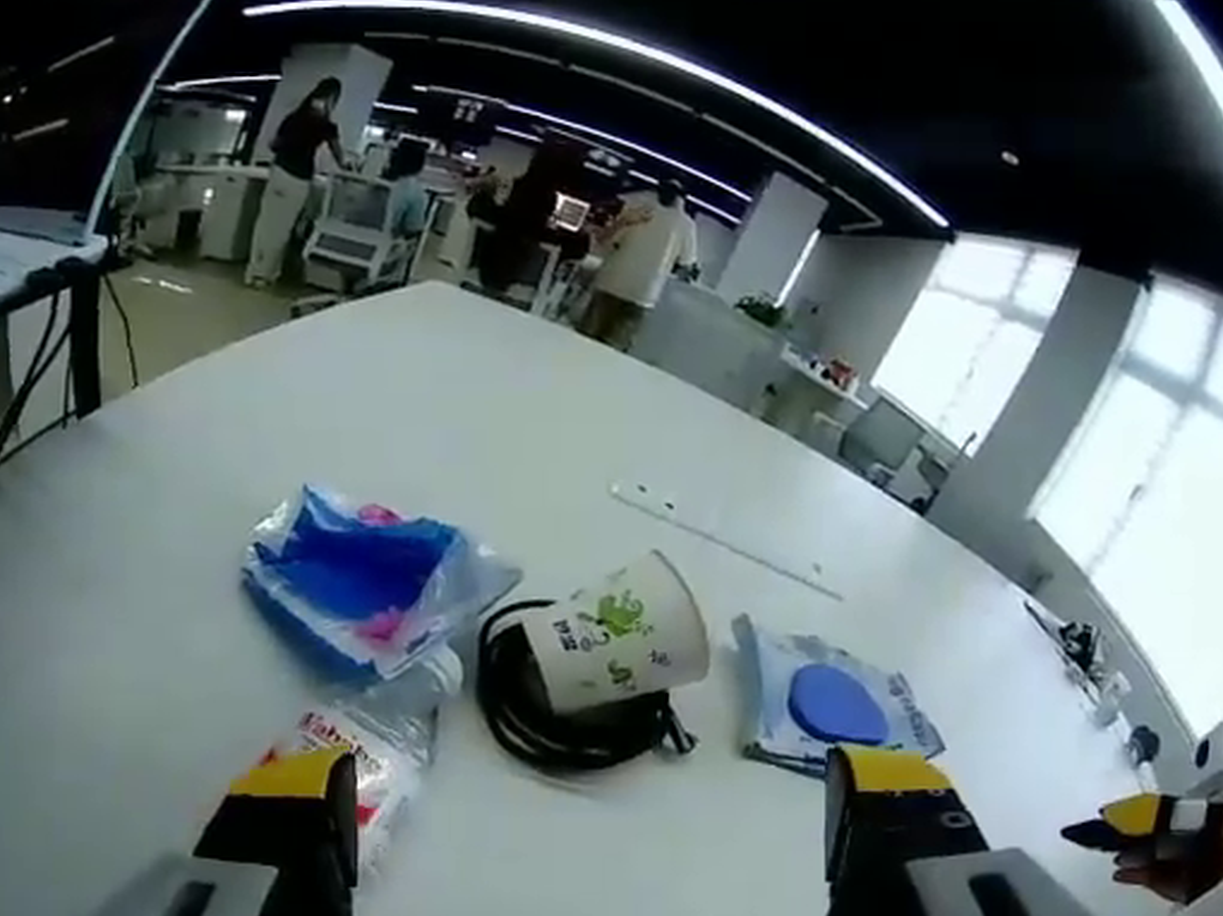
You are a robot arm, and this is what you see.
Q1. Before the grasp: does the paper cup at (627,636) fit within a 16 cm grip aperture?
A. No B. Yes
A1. B.

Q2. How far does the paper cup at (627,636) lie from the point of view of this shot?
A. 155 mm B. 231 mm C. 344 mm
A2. B.

